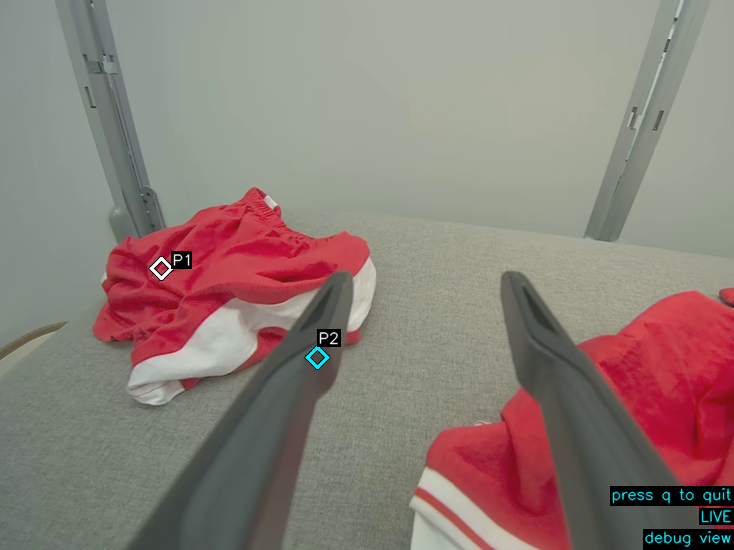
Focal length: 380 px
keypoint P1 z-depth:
31.4 cm
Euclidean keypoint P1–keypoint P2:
28.0 cm
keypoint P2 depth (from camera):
8.0 cm
